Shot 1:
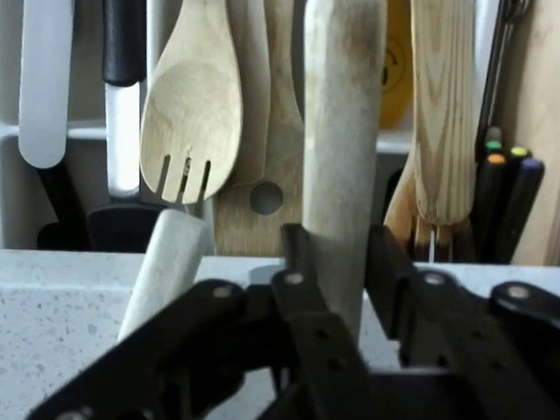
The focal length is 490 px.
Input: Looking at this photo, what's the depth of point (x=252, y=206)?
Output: Close to 28.9 cm.
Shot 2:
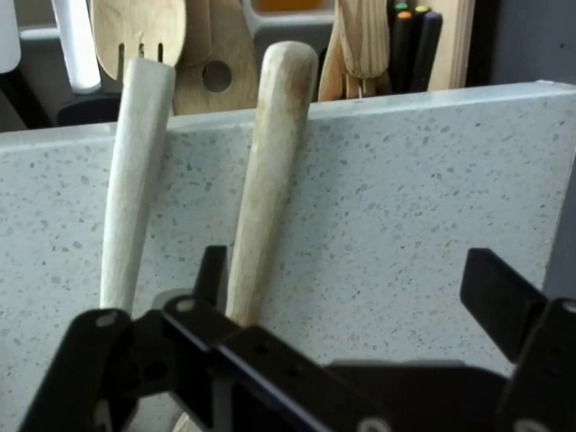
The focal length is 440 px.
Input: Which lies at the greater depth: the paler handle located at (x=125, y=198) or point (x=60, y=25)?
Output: Point (x=60, y=25), it's more distant.
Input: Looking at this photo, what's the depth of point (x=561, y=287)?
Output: The depth is 27.5 cm.
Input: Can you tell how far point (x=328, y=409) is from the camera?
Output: Looks like 7.3 cm.
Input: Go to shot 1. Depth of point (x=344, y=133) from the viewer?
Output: It's 15.4 cm away.
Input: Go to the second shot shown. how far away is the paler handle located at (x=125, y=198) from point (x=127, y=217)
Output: About 0.9 cm apart.
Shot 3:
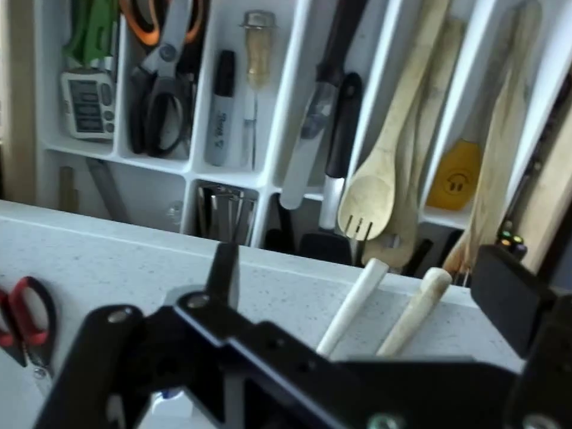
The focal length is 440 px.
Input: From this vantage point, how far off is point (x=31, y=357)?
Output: Its depth is about 50.9 cm.
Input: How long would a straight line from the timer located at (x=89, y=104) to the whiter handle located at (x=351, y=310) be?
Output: Approximately 39.1 cm.
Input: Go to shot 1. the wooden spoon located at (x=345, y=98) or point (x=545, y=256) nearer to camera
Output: The wooden spoon located at (x=345, y=98) sits closer.
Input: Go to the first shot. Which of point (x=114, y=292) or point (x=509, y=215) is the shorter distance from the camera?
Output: Point (x=114, y=292) is closest.
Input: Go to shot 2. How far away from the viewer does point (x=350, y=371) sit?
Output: Approximately 9.5 cm.
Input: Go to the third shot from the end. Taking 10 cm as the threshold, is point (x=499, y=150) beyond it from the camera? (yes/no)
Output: yes
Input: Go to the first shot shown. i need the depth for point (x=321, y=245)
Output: That's 16.2 cm.
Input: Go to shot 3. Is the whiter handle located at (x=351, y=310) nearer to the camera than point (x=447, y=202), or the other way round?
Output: Looks like the whiter handle located at (x=351, y=310).
